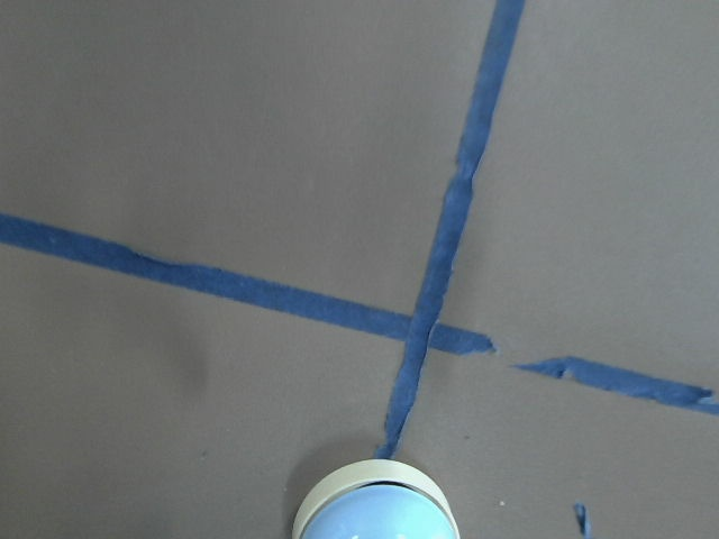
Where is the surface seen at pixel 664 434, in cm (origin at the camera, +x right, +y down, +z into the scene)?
(12.6, 6.7, 21.5)

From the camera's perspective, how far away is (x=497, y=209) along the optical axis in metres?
0.196

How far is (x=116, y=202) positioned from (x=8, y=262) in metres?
0.043

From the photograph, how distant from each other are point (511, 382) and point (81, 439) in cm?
16.5

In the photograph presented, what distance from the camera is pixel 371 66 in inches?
7.29

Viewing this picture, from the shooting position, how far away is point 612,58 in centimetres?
19.2

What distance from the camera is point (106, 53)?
0.177 metres

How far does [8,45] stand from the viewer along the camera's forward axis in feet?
0.572

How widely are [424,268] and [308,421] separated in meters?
0.073

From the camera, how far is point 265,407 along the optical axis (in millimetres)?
198

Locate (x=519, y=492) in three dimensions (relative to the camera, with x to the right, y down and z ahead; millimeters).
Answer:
(65, 90, 213)

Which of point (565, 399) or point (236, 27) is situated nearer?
point (236, 27)

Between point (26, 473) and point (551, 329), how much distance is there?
20.6 centimetres

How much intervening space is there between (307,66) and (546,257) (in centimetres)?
11.3

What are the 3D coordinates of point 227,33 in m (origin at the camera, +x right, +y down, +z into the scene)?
(-0.046, -0.082, 0.180)

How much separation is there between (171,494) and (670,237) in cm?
21.7

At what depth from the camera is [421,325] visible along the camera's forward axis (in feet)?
0.655

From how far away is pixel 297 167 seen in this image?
0.188m

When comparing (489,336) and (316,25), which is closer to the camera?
(316,25)

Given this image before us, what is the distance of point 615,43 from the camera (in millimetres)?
192

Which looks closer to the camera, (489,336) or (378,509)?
(378,509)
